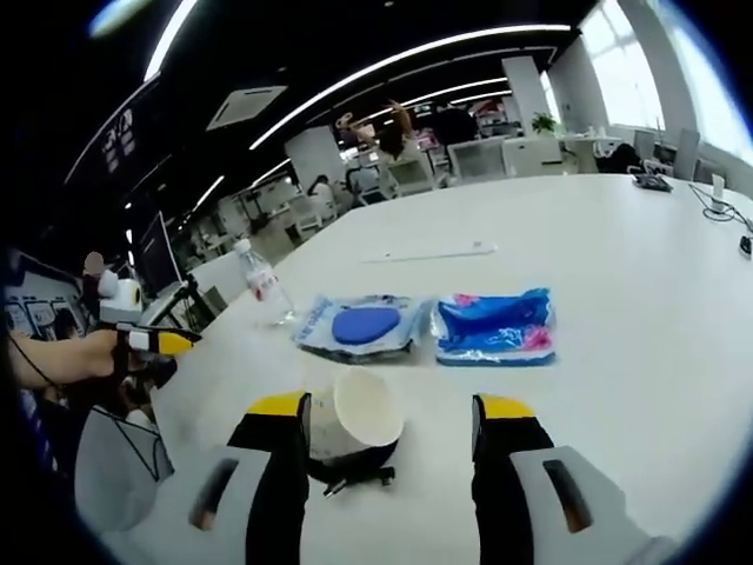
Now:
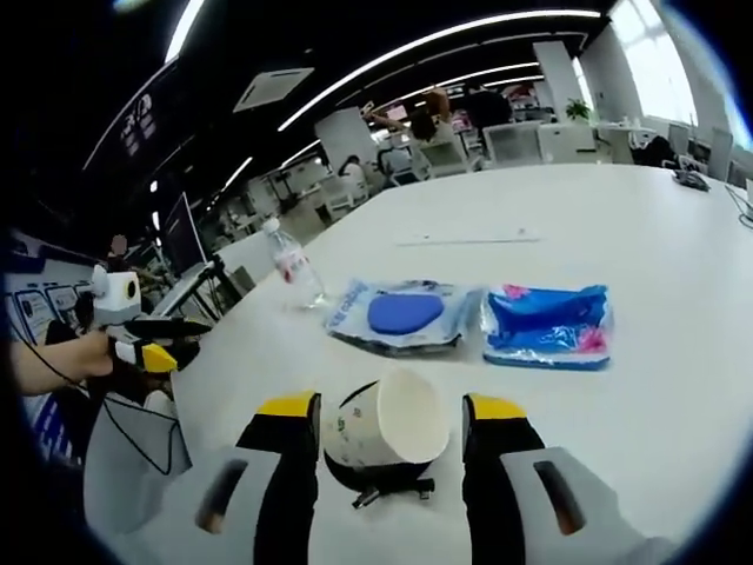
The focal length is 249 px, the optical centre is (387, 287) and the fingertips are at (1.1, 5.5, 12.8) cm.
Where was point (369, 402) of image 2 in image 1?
[328, 394]
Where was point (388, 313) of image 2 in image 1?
[351, 325]
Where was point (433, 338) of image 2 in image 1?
[390, 345]
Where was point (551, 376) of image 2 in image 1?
[498, 372]
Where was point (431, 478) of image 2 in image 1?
[391, 466]
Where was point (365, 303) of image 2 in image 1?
[330, 317]
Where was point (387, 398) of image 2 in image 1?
[343, 390]
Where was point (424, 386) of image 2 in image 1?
[377, 382]
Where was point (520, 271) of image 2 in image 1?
[473, 281]
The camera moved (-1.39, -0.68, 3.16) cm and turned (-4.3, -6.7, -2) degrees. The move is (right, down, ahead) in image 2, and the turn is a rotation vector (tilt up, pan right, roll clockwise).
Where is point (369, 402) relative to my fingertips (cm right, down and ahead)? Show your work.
Same point in image 1: (328, 394)
Lens distortion: small
Corrected for the turn = (328, 394) rotated by (4.3, 6.7, 2) degrees = (356, 369)
Parallax in y = 369 - 402 = -33 px
Pixels from centre = 369 - 287 = 82 px
Depth = (focal length · move down - pixels from centre · move ahead) / parallax = (249 · (-0.68) - 82 · 3.16) / (-33) = (-169.32 - 259.12) / (-33) = -428.44 / (-33) = 13.0 cm
Right of the camera ≈ -1.0 cm
Down from the camera ≈ 6.6 cm
Offset = (right, down, depth) - fingertips = (-1.0, 6.6, 13.0) - (1.1, 5.5, 12.8) = (-2.1, 1.1, 0.2) cm
Would the fingertips close on that exact spot? maybe
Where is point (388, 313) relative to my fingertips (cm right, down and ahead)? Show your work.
Same point in image 1: (351, 325)
Lens distortion: small
Corrected for the turn = (351, 325) rotated by (4.3, 6.7, 2) degrees = (380, 305)
Parallax in x = 380 - 388 = -8 px, too small to triangulate
Depth by eye ≈ 32.5 cm
Right of the camera = (x - centre x) · depth / focal length = (388 - 387) · 32.5 / 249 = 0.1 cm
Down from the camera = (y - centre y) · depth / focal length = (313 - 287) · 32.5 / 249 = 3.4 cm
Offset = (right, down, depth) - fingertips = (0.1, 3.4, 32.5) - (1.1, 5.5, 12.8) = (-1.0, -2.1, 19.7) cm
Would the fingertips close on that exact spot? no
